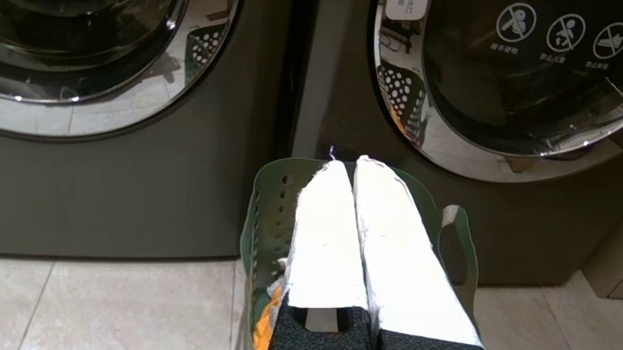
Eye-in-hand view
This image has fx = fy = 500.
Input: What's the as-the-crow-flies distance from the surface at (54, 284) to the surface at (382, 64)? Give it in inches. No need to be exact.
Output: Just about 27 inches.
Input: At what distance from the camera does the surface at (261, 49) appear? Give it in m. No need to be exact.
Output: 0.73 metres from the camera.
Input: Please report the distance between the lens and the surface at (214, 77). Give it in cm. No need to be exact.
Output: 74 centimetres or so.
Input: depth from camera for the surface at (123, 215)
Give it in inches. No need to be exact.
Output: Roughly 34 inches.
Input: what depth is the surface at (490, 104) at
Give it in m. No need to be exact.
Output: 0.78 metres from the camera.
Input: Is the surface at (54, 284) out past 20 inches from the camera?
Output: yep
